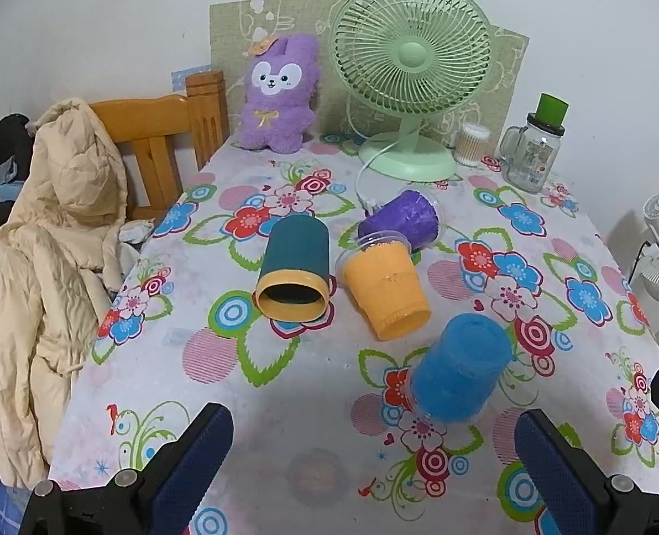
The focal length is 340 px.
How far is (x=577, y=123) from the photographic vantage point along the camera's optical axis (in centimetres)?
55.2

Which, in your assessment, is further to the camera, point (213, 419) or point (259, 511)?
point (259, 511)

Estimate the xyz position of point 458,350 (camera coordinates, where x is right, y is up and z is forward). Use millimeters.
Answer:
(87, -56, 213)

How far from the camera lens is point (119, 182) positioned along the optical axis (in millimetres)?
689

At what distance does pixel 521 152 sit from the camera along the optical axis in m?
0.514

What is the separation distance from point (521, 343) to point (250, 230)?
348mm

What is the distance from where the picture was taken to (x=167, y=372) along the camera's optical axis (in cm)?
28.2

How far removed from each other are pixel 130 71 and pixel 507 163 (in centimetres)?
81.5

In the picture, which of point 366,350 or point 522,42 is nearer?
point 366,350

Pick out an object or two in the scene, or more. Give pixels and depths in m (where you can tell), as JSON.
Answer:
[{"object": "beige jacket", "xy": [53, 255]}, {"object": "wooden chair", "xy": [158, 139], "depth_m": 0.649}]

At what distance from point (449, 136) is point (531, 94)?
20.3 centimetres

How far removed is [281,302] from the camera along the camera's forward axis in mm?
336

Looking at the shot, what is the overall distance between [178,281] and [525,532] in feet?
1.390

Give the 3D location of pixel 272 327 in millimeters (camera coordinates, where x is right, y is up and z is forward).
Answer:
(-55, -57, 323)

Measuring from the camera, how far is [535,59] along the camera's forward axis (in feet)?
1.595

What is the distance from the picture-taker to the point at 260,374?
0.285m

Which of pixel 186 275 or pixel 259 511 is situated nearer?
pixel 259 511

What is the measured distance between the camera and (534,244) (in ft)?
1.415
